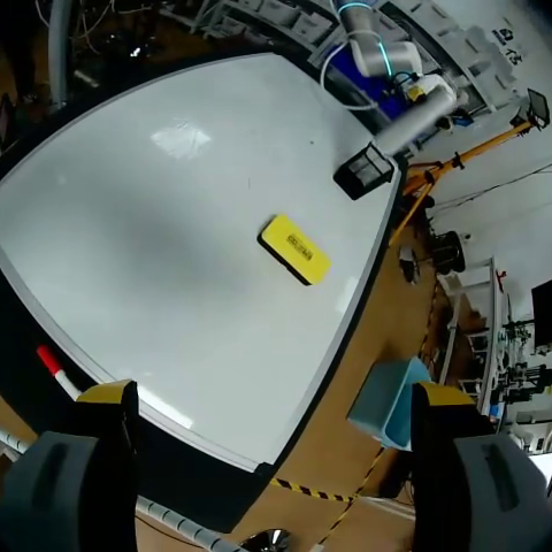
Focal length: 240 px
What's the biggest dimension of the yellow eraser? Around 0.110 meters long.
What's the distance from my viewpoint to the yellow eraser? Roughly 0.337 meters from the viewpoint.
